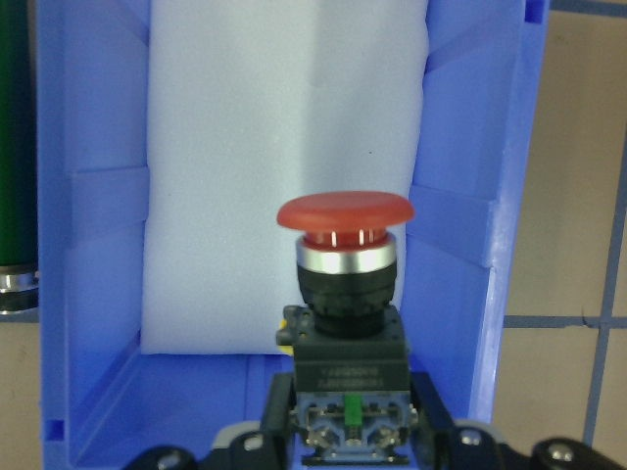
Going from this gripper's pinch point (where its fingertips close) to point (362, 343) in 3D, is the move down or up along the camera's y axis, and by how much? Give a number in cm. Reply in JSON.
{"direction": "up", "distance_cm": 2.6}

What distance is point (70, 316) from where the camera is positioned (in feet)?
0.622

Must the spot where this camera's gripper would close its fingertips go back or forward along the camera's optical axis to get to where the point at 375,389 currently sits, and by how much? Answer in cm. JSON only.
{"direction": "back", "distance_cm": 2.6}

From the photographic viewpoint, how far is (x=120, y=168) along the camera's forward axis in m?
0.236

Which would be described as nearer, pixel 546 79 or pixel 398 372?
pixel 398 372

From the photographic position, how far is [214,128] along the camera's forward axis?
276 millimetres

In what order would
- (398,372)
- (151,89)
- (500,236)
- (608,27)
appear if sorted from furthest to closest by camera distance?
1. (608,27)
2. (151,89)
3. (500,236)
4. (398,372)

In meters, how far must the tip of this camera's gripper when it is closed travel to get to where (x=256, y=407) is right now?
0.120

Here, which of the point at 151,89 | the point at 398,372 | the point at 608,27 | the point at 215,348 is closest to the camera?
the point at 398,372

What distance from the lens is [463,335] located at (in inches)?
8.67

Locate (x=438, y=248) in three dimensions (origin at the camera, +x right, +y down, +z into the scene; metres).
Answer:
(0.068, 0.007, 0.252)

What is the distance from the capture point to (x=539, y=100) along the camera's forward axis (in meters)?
0.327

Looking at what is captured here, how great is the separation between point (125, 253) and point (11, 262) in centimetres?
5.8

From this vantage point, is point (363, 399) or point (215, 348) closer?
point (363, 399)

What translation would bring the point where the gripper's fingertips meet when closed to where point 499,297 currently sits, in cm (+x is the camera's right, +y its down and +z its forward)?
(6.9, -3.0, 4.1)

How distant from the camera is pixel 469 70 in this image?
227 millimetres

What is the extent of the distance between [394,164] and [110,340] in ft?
0.634

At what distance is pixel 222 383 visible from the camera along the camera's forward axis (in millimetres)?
277

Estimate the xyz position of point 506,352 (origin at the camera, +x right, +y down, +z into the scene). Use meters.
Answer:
(0.149, 0.092, 0.356)

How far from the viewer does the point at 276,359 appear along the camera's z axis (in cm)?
30.1

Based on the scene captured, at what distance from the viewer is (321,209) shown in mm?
133

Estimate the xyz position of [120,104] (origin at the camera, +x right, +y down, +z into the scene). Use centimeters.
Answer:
(-9.9, -6.6, 23.1)

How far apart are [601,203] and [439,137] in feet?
0.560

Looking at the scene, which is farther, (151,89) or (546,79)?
(546,79)

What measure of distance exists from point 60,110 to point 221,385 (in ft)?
0.581

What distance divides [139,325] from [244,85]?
6.41 inches

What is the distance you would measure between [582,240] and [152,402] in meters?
0.321
